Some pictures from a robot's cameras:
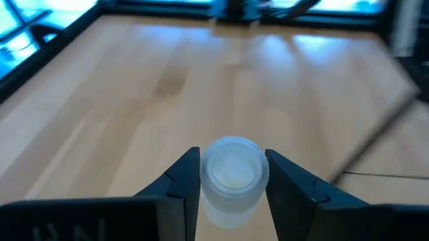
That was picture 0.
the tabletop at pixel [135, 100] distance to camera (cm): 36.6
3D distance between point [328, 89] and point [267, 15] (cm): 27.1
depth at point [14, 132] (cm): 32.0
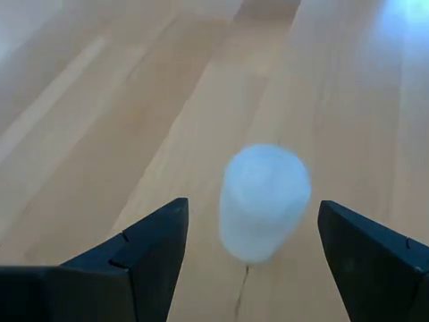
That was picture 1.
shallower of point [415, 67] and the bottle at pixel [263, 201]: bottle at pixel [263, 201]
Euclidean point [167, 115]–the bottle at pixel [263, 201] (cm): 11.1
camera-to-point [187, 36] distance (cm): 23.5
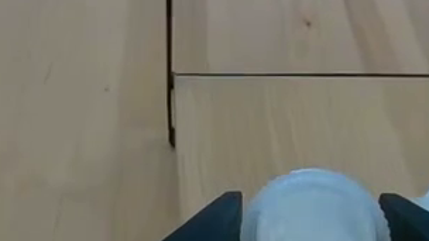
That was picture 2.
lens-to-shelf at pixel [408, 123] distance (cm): 19.3
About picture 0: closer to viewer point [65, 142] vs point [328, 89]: point [65, 142]
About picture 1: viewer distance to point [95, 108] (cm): 19.7
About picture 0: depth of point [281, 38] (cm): 51.4
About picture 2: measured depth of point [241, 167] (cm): 17.4
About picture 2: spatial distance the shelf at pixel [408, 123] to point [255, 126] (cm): 6.9
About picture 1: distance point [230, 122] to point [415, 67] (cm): 15.6
